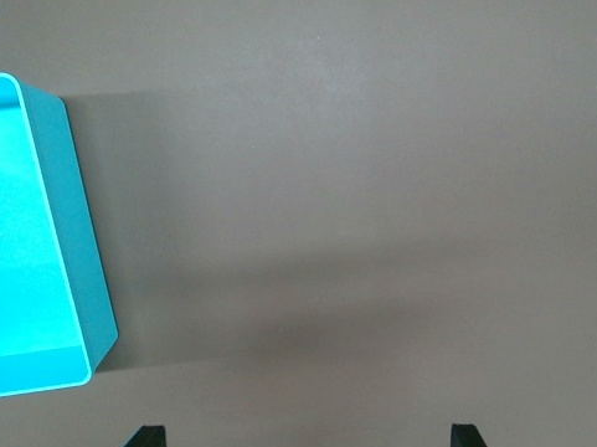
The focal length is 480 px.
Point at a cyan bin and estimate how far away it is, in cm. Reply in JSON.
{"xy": [27, 316], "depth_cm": 58.6}
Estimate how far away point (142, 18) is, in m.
0.515
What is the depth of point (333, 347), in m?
0.622
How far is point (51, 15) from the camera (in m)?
0.509
